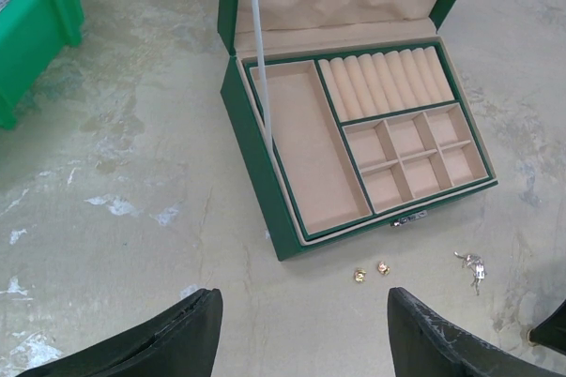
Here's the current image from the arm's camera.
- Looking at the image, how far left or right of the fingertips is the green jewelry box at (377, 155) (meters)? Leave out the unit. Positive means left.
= -0.058
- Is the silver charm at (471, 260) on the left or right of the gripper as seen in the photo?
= right
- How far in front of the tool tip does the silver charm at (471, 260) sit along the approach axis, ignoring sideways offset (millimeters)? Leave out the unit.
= 196
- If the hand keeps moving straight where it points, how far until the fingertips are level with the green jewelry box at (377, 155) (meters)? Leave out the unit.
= 0.226
